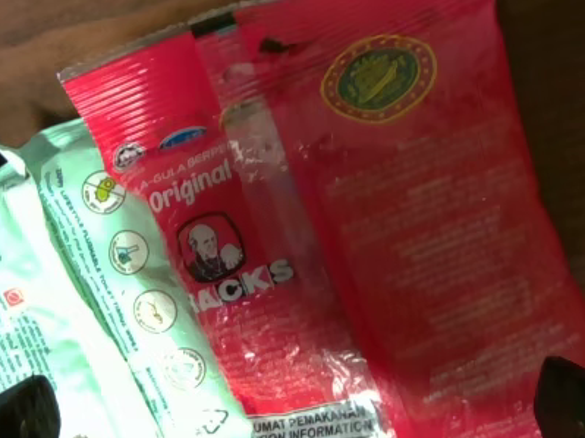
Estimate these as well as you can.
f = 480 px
Which way should the wrist camera pan, right or left, to push the long green package @ x=40, y=334 out of the image soonest?

right

After rotating the picture half a turn, is the red packet @ x=304, y=122 on the right or left of the long green package @ x=40, y=334?

left

Using the usual image convention with the origin at the top-left corner, which has a greater row index: the red packet @ x=304, y=122 or the long green package @ x=40, y=334?

the long green package

